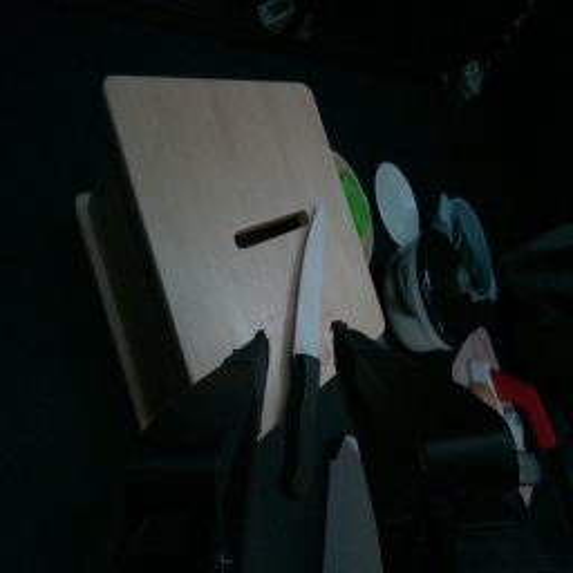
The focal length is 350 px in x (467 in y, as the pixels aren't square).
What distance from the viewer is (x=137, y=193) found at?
16.8cm

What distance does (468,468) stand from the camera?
0.071 meters

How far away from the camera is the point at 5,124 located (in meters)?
0.233

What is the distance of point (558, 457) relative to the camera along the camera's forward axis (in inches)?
25.35

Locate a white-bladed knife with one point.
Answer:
(310, 280)

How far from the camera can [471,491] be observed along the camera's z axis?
7.1 cm

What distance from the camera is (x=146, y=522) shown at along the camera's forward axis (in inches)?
2.72

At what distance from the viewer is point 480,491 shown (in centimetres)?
7.1

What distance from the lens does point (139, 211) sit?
0.548 feet

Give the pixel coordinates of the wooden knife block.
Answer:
(213,213)

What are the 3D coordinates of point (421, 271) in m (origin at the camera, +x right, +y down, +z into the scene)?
(0.143, -0.014, 0.373)
